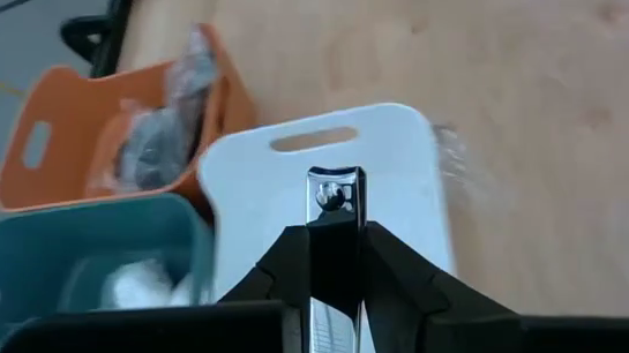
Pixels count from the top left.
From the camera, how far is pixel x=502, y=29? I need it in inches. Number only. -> 11.2
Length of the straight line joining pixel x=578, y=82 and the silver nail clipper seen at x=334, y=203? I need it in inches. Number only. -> 9.6
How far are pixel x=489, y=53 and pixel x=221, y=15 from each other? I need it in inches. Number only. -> 10.9
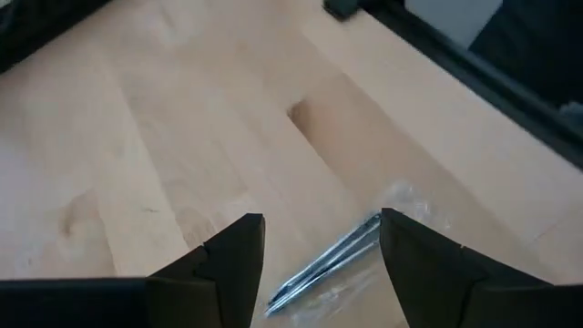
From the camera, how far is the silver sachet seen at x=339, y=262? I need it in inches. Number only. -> 5.8
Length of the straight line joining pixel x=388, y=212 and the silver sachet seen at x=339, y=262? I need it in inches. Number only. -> 2.2
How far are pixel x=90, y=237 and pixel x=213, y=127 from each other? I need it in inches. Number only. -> 4.3
